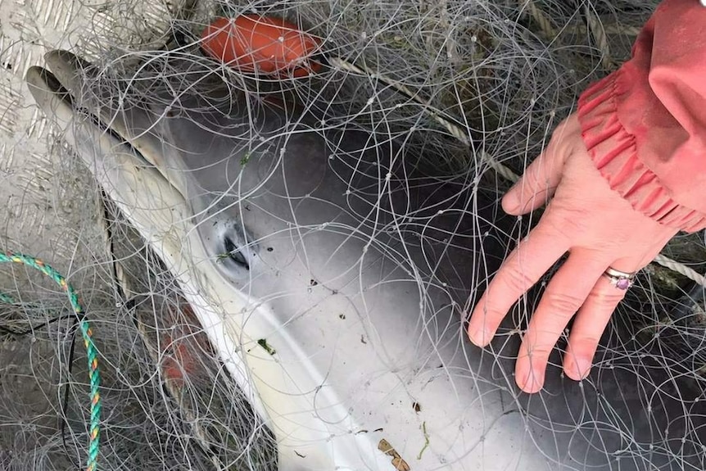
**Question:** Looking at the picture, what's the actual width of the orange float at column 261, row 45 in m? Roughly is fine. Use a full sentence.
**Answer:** The real-world width of the orange float at column 261, row 45 is close to 0.04 m.

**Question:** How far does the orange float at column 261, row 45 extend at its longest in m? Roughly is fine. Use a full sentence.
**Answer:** The longest visible dimension of the orange float at column 261, row 45 is 0.08 m.

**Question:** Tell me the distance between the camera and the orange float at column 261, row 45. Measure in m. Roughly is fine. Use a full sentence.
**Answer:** The camera's distance to the orange float at column 261, row 45 comes out to 0.62 m.

